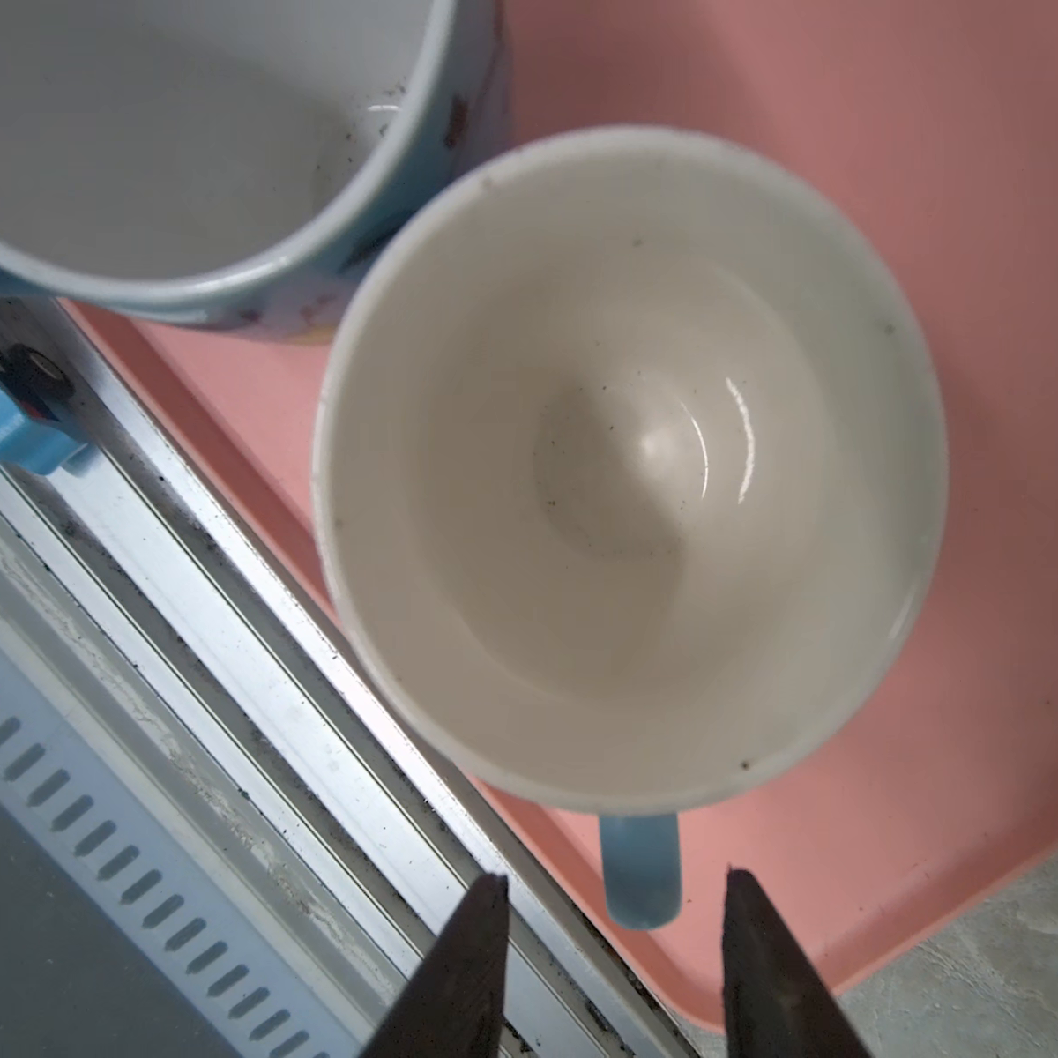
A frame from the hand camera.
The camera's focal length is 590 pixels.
Q1. What's the range from the camera to the cream-lined blue-handled cup at (635,472)?
A1. 6.7 inches

Q2. I'm about to grab the cream-lined blue-handled cup at (635,472). How wide is it?
A2. 3.3 inches

